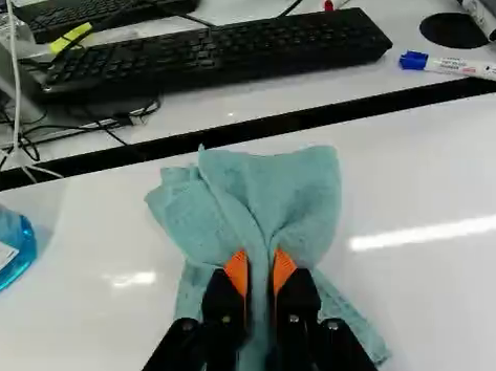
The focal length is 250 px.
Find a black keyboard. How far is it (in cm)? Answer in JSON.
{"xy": [305, 42], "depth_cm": 30.7}
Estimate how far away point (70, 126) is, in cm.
30.1
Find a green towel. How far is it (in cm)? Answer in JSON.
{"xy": [254, 203], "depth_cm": 17.4}
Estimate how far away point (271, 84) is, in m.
0.317
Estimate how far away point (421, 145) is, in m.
0.255
